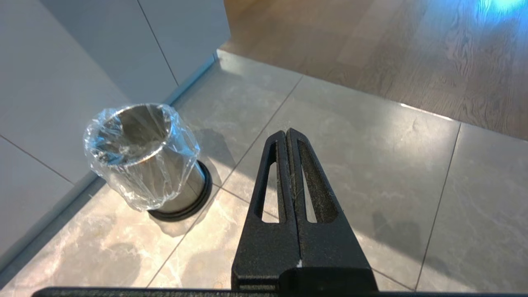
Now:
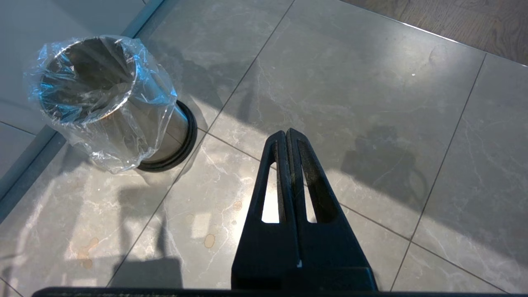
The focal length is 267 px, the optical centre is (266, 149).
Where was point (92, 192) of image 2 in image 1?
[111, 239]
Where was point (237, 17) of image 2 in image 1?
[251, 96]
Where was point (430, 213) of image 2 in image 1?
[431, 263]
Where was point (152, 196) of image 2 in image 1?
[166, 244]
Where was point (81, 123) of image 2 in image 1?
[123, 166]
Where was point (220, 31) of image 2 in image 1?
[236, 107]
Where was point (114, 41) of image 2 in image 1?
[156, 106]
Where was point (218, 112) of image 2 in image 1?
[231, 170]
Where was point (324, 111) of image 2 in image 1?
[324, 169]
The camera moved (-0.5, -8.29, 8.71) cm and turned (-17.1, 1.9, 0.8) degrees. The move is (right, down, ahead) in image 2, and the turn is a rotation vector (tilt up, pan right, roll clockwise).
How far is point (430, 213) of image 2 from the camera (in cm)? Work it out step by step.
Match in image 1: (431, 263)
Lens distortion: small
With the camera's turn undone = (431, 263) rotated by (17.1, -1.9, -0.8) degrees = (408, 174)
Parallax in y = 174 - 213 = -39 px
Pixels from centre = 174 - 149 = 25 px
Depth = (focal length * move down - pixels from centre * move ahead) / parallax = (267 * (-8.29) - 25 * 8.71) / (-39) = (-2213.43 - 217.75) / (-39) = -2431.18 / (-39) = 62.3 cm
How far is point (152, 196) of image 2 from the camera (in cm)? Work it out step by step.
Match in image 1: (166, 244)
Lens distortion: small
With the camera's turn undone = (166, 244) rotated by (17.1, -1.9, -0.8) degrees = (163, 163)
Parallax in y = 163 - 196 = -33 px
Pixels from centre = 163 - 149 = 14 px
Depth = (focal length * move down - pixels from centre * move ahead) / parallax = (267 * (-8.29) - 14 * 8.71) / (-33) = (-2213.43 - 121.94) / (-33) = -2335.37 / (-33) = 70.8 cm
